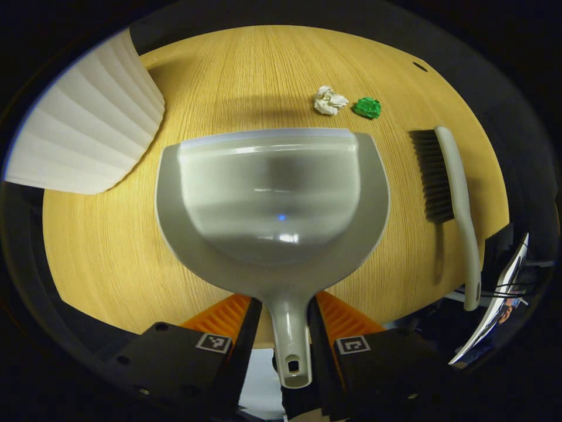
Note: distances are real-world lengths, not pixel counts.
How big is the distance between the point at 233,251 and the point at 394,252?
0.154m

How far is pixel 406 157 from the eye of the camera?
0.168m

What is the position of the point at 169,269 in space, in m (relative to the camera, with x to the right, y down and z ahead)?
(-0.103, 0.062, 0.142)

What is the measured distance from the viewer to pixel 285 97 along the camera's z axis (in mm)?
165

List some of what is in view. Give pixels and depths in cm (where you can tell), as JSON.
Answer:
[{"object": "white paper ball", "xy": [329, 100]}, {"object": "wooden desktop", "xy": [100, 257]}, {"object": "small broom", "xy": [448, 187]}, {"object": "green ball", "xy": [367, 107]}, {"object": "grey dustpan", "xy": [270, 193], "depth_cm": 14.0}, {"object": "white ribbed garbage bin", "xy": [82, 123]}]

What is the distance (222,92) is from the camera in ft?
0.529

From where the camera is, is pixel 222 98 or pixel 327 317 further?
pixel 222 98

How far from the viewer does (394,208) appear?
16.2 cm

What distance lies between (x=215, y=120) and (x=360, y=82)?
19.4 centimetres

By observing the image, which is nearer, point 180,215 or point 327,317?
point 327,317

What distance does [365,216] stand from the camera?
0.441ft

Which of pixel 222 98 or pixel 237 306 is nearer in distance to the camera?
pixel 237 306

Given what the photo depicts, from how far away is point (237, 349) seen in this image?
0.192 feet

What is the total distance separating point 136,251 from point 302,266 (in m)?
0.162

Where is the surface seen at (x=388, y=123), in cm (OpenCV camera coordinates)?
(12.7, -11.7, 17.0)

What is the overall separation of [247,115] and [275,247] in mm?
145

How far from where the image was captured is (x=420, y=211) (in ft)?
0.537

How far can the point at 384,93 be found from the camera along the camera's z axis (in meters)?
0.175
